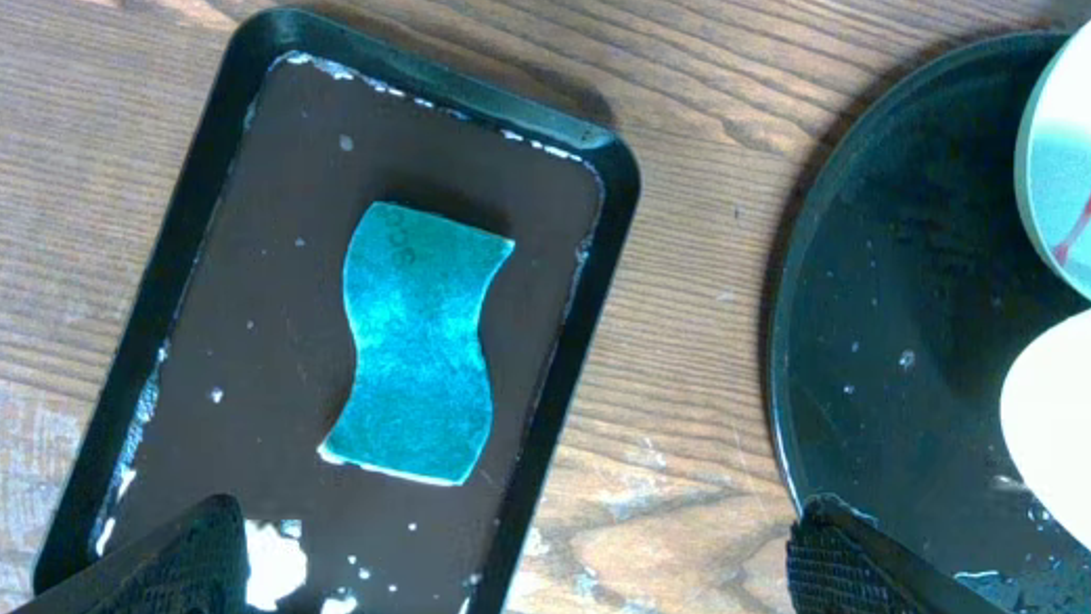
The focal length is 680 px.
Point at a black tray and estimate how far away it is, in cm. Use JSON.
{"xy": [279, 185], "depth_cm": 32.0}
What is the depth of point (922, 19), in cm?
38.4
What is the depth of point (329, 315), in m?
0.32
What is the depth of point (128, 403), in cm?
29.8
